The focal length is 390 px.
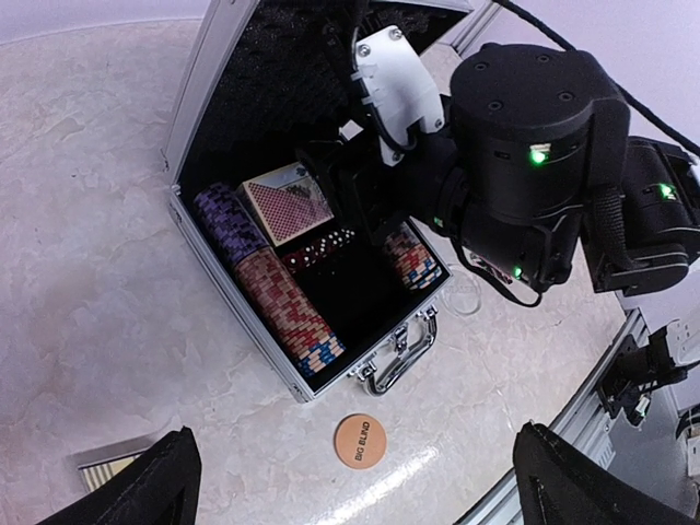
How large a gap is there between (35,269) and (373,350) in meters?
0.295

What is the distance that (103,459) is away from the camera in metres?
0.212

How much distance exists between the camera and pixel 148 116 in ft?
1.154

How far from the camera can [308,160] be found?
0.790 feet

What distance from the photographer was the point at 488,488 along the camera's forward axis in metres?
0.338

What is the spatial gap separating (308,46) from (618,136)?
20.4 centimetres

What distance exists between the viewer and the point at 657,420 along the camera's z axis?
54.0 centimetres

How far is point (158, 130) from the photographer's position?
1.149 ft

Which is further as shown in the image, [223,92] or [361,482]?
[361,482]

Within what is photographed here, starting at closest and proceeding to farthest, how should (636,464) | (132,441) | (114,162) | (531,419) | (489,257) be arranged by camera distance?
1. (489,257)
2. (132,441)
3. (114,162)
4. (531,419)
5. (636,464)

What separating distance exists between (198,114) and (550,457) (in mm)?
257

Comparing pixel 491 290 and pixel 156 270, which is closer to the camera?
pixel 156 270

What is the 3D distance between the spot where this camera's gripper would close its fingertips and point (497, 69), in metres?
0.140

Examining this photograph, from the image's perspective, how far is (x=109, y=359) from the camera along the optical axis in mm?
248

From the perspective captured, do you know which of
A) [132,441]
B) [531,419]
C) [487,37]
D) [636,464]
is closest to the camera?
[132,441]

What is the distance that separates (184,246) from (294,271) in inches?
3.95

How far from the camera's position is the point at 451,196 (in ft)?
0.661

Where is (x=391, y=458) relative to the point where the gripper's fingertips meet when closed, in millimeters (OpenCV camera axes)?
(34, 123, 219)

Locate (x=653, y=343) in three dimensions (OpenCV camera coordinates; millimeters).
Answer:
(476, 127, 470)

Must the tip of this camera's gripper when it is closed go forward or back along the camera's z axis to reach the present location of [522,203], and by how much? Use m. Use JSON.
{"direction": "forward", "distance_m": 0.053}

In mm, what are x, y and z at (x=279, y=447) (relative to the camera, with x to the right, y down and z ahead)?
(-57, 146, 278)

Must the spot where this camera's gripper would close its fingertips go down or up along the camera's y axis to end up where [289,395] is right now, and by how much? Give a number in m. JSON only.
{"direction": "down", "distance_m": 0.057}

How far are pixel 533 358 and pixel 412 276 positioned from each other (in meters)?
0.218

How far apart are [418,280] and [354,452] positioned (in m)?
0.170

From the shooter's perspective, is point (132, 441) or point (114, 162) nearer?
point (132, 441)

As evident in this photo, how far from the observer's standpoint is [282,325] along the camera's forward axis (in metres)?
0.286

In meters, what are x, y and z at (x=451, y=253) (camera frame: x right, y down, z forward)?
(0.120, -0.012, 0.457)
